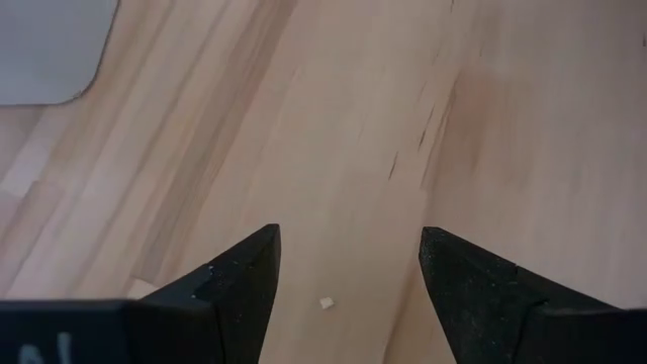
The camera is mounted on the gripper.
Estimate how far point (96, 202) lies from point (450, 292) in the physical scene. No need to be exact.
Around 8 inches.
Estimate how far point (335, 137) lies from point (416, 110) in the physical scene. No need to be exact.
Around 2 inches.
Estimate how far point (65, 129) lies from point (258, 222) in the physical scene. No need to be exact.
Around 6 inches.
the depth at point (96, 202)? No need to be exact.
Around 8 inches.
